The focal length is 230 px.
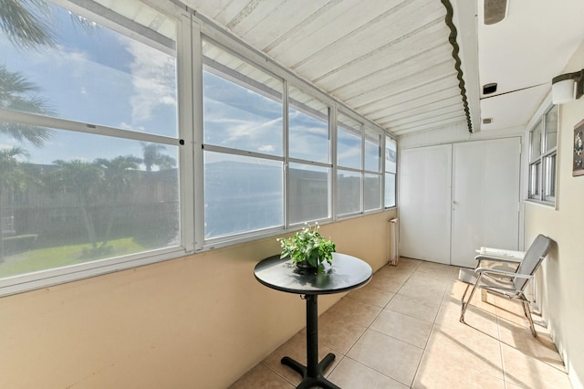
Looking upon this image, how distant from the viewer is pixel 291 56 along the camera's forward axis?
190cm

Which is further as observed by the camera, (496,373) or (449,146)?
(449,146)

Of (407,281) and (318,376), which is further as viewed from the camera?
(407,281)

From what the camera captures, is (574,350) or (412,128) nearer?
(574,350)

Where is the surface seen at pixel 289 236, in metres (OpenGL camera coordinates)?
(-0.02, -0.40, -2.13)

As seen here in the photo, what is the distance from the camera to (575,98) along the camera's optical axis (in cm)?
157

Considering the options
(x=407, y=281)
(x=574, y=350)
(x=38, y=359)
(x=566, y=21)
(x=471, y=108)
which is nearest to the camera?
(x=38, y=359)

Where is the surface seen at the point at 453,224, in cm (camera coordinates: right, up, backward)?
(289, -53, -408)

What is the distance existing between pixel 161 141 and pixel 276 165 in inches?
37.1

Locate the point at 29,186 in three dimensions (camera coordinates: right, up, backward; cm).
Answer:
(-110, 3, -96)

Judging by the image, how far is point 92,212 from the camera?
3.63 ft

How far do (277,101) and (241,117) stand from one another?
468 millimetres

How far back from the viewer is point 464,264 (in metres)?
4.01

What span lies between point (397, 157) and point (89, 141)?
4.73 meters

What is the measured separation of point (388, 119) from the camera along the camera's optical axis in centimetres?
357

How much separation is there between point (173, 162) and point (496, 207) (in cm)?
469

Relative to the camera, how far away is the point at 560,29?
1.32 m

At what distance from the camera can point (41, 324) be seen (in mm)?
957

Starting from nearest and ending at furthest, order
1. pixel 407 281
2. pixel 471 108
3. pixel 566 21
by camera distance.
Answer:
pixel 566 21 → pixel 471 108 → pixel 407 281

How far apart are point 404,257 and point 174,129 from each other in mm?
4715

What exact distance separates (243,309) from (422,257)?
3.98 meters

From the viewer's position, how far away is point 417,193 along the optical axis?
4434 millimetres

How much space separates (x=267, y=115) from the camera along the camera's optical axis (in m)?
1.97
